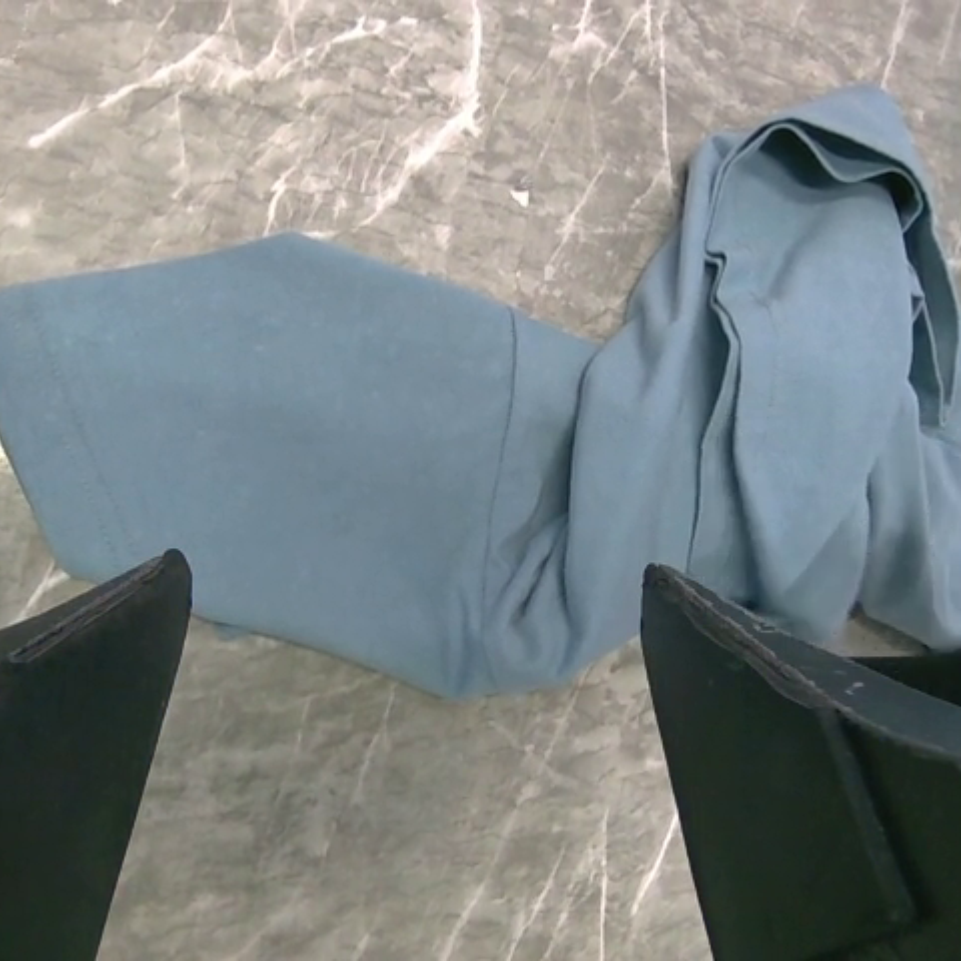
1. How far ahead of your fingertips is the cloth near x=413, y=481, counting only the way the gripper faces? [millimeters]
122 millimetres.
